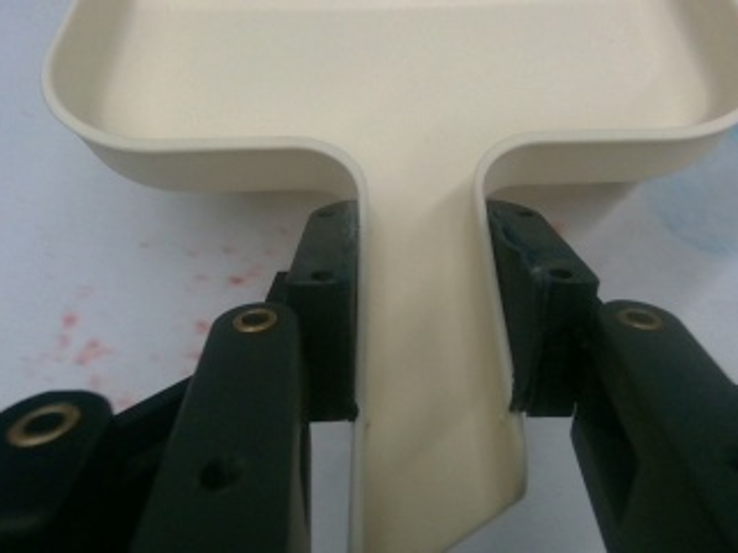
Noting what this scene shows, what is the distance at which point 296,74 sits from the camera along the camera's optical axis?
0.133 m

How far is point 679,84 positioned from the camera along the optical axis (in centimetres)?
12.5

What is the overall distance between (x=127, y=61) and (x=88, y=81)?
0.016 metres

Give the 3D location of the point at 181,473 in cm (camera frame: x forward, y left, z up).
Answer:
(4.6, 1.7, -1.8)

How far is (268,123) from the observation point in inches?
4.98

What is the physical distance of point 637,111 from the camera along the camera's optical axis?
0.124m

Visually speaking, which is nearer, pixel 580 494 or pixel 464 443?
pixel 464 443

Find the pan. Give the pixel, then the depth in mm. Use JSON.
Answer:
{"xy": [413, 79], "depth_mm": 130}

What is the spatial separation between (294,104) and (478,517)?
0.103 meters

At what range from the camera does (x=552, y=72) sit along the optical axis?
130mm

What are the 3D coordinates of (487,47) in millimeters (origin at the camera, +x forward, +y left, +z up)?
(134, -32, 62)

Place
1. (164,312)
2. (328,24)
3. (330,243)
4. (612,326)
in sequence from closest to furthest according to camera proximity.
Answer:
(612,326) < (330,243) < (328,24) < (164,312)

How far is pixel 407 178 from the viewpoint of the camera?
0.382 ft

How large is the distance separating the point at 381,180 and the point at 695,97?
0.273ft

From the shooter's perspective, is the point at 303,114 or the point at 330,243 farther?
the point at 303,114

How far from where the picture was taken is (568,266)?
0.242 feet

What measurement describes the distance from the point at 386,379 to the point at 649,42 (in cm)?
11.6

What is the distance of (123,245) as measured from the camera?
17.3 centimetres
